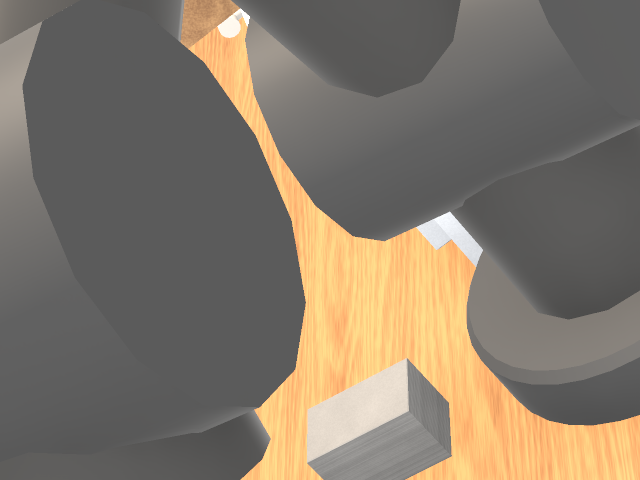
Pick the nearer of the point at <450, 216> and the point at <161, 343>. Answer: The point at <161, 343>
How far is the point at <450, 216> away from the point at <222, 20>? Use millimetres. Roughly is fine. Answer: 135 mm
Quick one: depth of the block at <380, 428>? Use millimetres. Roughly is fine. Answer: 978 mm
Can you tell if the point at <264, 66> is more than 2000 mm away from the camera? Answer: No
Depth of the point at <210, 17> from the viewer? Use millimetres. Roughly is fine. Answer: 988 mm
how far is the block at <380, 428> from the point at <264, 66> in real life
Use millimetres. Roughly is fine. Answer: 176 mm
